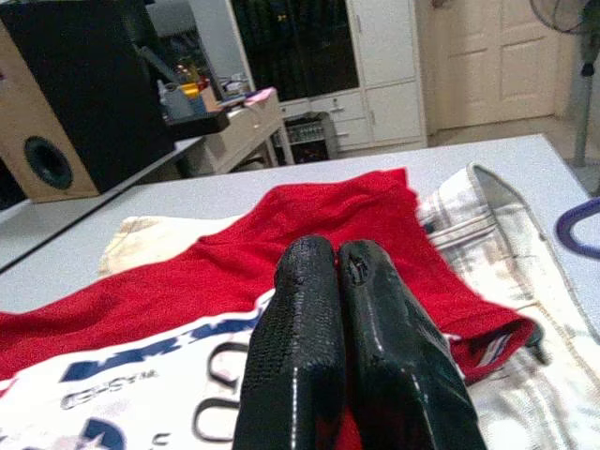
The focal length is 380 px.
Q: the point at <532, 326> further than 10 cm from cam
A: Yes.
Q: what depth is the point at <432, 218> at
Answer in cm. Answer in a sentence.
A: In camera coordinates, the point at <432, 218> has a depth of 27.4 cm.
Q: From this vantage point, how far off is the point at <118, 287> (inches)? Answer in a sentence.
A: The point at <118, 287> lies at roughly 11.1 in from the camera.
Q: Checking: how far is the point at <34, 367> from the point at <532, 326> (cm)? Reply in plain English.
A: Straight-line distance, the point at <34, 367> to the point at <532, 326>: 25.5 cm.
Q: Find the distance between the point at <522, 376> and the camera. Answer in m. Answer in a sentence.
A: In camera coordinates, the point at <522, 376> has a depth of 0.186 m.
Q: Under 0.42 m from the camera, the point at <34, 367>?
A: Yes.
